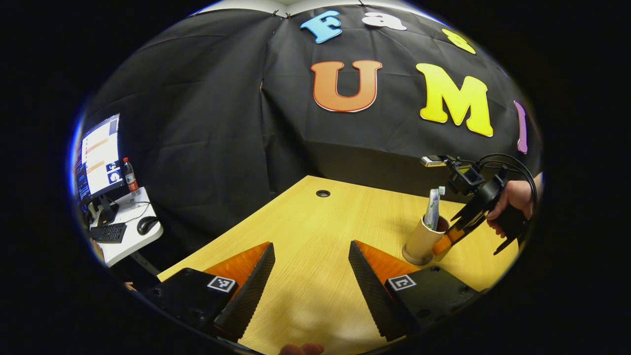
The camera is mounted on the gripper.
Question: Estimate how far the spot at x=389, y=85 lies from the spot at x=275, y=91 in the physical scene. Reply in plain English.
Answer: It comes to 47.5 cm.

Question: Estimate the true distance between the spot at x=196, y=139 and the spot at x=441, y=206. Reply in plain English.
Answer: Somewhere around 97.6 cm.

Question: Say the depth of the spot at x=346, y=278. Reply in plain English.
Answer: Maybe 23.9 cm.

